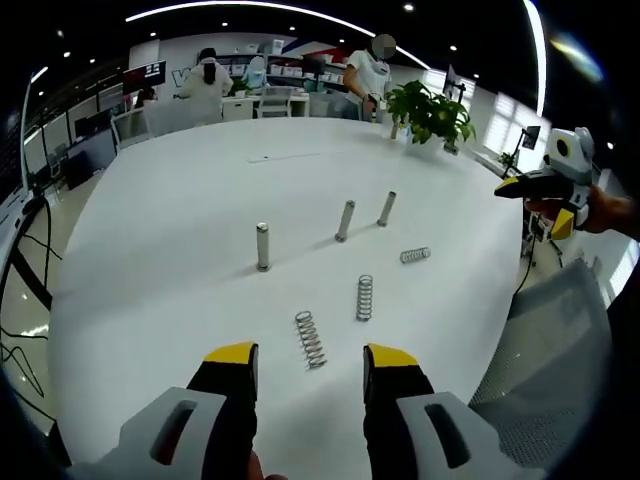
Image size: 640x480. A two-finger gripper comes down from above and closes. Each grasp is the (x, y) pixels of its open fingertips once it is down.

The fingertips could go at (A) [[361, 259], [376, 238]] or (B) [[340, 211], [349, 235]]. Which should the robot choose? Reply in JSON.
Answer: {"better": "B", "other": "misses"}

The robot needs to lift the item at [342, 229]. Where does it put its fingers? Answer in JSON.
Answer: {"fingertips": [[328, 220], [361, 224]]}

